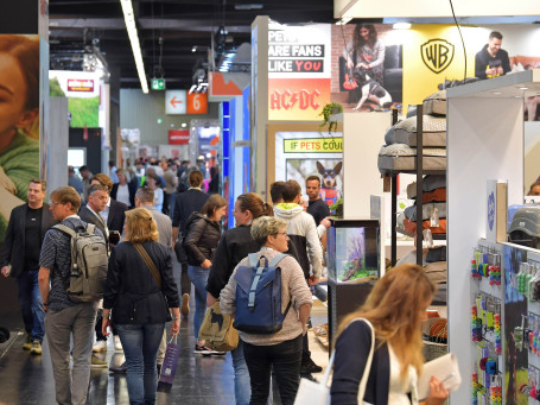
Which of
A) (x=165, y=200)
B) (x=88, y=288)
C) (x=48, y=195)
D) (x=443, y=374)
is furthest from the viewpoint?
(x=165, y=200)

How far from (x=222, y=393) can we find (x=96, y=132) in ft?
63.0

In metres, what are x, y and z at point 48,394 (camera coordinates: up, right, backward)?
(-1.45, -1.68, -7.73)

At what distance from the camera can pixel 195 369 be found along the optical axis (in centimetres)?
868

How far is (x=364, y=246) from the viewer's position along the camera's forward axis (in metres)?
7.10

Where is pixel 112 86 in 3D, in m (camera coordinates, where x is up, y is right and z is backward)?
(4.15, -5.64, -36.57)

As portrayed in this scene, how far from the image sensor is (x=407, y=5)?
32.3 ft

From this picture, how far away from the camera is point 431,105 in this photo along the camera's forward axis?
6.14 meters

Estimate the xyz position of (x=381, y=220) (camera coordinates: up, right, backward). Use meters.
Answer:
(-0.12, 0.77, -7.12)

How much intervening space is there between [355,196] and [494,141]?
4350mm

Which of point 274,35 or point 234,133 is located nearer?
point 274,35

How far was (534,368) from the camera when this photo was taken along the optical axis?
15.2ft

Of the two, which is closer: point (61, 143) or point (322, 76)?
point (322, 76)

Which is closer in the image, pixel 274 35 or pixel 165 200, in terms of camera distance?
pixel 274 35

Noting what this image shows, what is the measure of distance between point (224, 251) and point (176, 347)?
69 centimetres

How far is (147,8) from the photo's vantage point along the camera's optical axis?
25.3 metres

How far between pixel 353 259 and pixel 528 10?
162 inches

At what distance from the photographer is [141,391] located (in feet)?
21.0

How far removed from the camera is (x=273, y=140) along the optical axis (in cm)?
1247

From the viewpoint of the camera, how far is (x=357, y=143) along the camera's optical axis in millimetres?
9866

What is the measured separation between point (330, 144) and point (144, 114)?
3847 centimetres

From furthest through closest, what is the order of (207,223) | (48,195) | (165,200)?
1. (165,200)
2. (48,195)
3. (207,223)

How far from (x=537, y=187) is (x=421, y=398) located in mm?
7561
